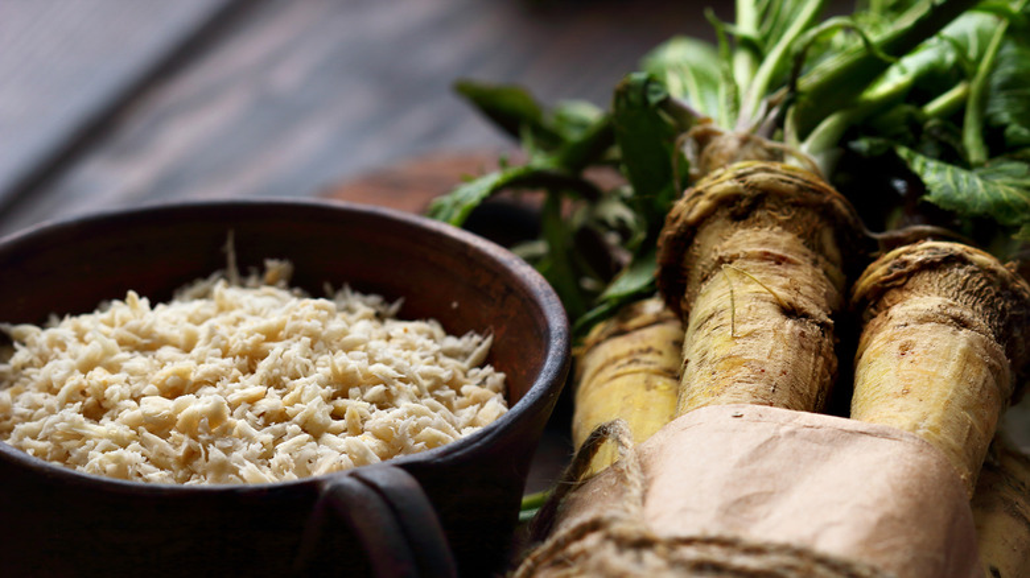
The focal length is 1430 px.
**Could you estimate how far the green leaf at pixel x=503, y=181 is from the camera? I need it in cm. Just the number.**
36.9

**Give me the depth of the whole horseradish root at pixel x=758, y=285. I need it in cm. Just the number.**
30.5

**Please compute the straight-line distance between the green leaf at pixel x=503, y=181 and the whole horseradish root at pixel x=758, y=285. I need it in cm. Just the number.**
8.9

